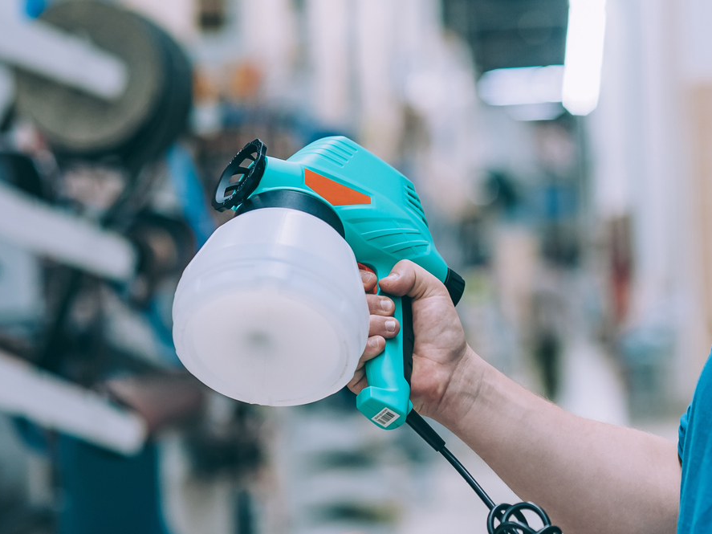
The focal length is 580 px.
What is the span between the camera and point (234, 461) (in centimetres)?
216

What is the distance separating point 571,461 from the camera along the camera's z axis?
0.72 metres

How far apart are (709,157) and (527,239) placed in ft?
18.0

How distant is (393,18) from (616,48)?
1.77 meters

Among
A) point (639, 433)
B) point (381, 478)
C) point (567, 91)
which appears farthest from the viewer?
point (567, 91)

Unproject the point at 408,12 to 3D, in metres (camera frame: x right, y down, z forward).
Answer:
(0.42, -2.03, 4.66)

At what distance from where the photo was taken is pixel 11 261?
1992 mm

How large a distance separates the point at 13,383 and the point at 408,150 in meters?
2.69

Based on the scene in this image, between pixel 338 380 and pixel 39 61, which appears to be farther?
pixel 39 61

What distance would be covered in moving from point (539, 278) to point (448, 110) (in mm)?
1705

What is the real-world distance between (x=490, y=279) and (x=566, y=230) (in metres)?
1.44

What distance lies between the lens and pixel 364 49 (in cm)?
359

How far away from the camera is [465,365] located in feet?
2.41

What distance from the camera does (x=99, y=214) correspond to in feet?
5.92

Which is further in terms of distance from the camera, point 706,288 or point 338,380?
point 706,288

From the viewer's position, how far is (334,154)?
66 centimetres

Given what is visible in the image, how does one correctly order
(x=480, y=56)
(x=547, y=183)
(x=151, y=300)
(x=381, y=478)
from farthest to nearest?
(x=480, y=56), (x=547, y=183), (x=381, y=478), (x=151, y=300)

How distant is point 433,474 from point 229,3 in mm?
2633

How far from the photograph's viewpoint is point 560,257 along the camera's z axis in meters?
4.65

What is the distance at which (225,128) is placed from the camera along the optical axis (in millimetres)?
2101

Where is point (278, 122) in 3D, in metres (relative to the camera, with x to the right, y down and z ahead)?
(-0.30, -0.55, 2.23)

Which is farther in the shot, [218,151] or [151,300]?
[218,151]

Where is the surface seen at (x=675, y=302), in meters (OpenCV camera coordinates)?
(1.81, 0.20, 3.32)
